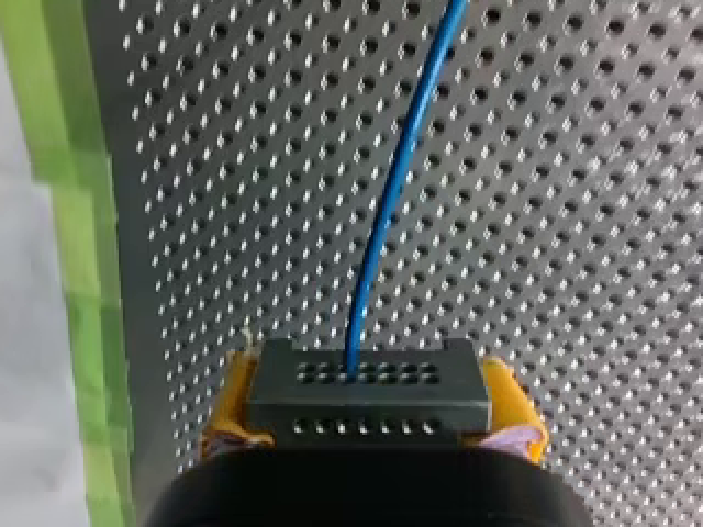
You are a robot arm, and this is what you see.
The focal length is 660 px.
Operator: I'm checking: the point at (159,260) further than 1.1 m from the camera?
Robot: no
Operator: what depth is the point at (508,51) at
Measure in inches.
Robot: 13.4 in
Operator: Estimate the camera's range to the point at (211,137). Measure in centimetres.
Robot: 38.6 cm
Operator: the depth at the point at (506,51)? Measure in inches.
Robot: 13.4 in
